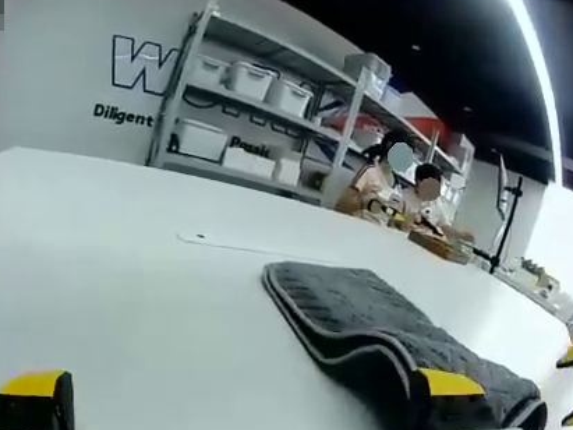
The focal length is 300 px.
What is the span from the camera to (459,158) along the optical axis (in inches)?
175.76

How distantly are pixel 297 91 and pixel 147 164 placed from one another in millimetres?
1425

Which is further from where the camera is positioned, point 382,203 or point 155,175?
point 382,203

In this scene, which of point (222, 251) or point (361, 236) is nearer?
point (222, 251)

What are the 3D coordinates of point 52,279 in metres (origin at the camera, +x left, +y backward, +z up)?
(0.183, -0.174, -0.047)

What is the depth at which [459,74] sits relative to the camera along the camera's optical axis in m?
2.962

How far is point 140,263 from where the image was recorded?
10.36 inches

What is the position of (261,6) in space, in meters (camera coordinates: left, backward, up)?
(0.151, -2.441, 2.120)

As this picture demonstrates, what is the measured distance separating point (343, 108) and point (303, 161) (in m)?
0.861

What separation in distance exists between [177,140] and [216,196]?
1.666 metres

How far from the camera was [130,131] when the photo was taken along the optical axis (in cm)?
220.8

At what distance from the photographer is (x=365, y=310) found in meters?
0.290

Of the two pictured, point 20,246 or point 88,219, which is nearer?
point 20,246

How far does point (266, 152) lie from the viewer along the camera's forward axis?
9.838 ft

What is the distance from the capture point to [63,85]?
1.733m

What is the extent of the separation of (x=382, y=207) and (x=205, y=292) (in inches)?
66.31

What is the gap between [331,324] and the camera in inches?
9.31

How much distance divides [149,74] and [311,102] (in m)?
1.699

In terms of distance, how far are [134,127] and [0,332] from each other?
8.319ft

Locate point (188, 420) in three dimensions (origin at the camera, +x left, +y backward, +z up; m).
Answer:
(0.047, -0.118, -0.105)

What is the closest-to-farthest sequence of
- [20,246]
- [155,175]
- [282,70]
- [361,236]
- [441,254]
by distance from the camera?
[20,246]
[155,175]
[361,236]
[441,254]
[282,70]

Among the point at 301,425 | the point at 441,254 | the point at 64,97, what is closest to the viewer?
the point at 301,425

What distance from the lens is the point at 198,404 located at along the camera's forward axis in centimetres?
13.1
